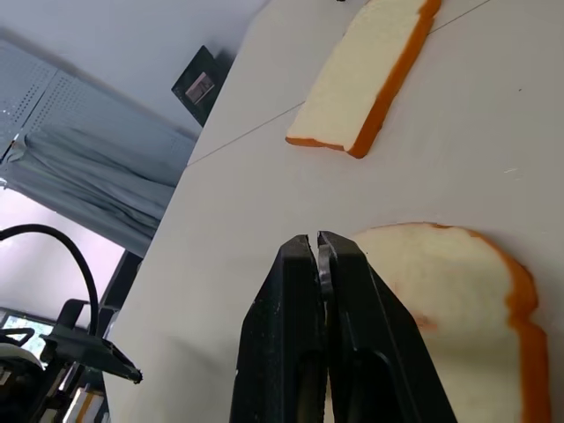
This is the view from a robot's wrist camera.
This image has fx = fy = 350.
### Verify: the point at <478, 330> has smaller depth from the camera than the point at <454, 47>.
yes

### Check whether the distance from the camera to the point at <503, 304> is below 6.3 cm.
no

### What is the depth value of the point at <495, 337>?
approximately 11.1 cm

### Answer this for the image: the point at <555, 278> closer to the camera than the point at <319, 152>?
yes

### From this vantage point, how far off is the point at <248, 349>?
approximately 6.4 cm

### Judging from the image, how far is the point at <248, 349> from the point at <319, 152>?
approximately 23.1 cm

